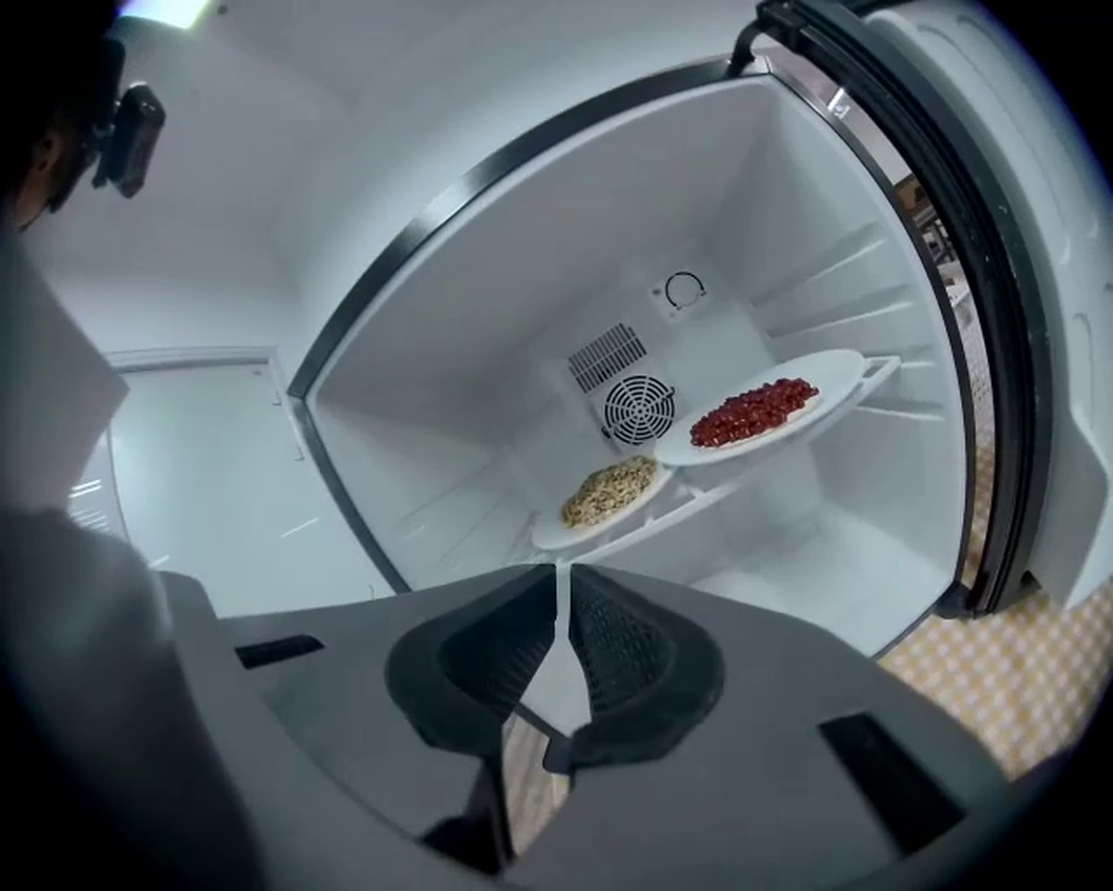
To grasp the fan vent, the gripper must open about eight centimetres.
